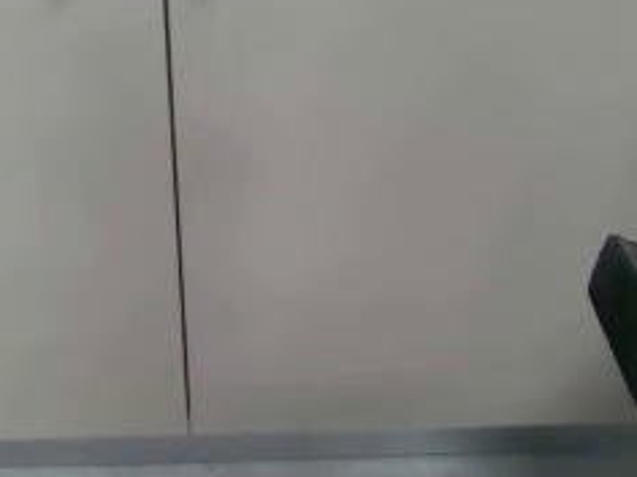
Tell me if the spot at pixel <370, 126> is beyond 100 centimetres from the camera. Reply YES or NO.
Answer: NO
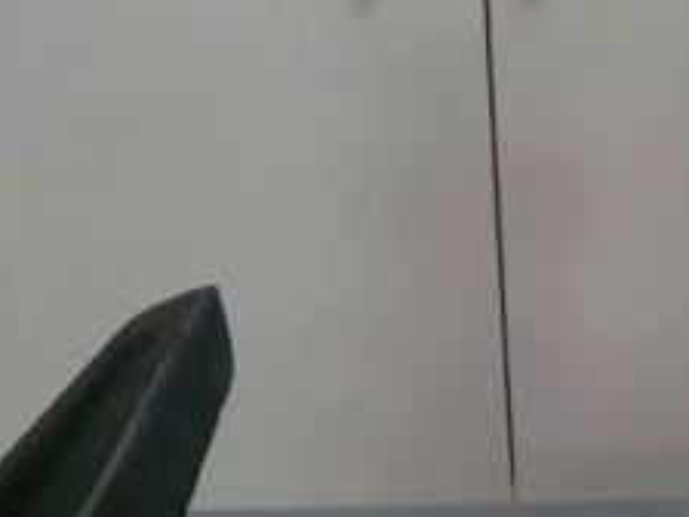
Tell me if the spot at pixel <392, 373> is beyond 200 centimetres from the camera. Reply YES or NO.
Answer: NO
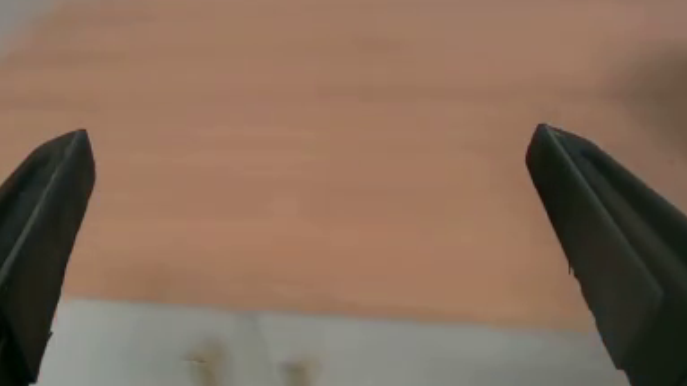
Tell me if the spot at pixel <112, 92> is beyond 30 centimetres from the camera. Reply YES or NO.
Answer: YES
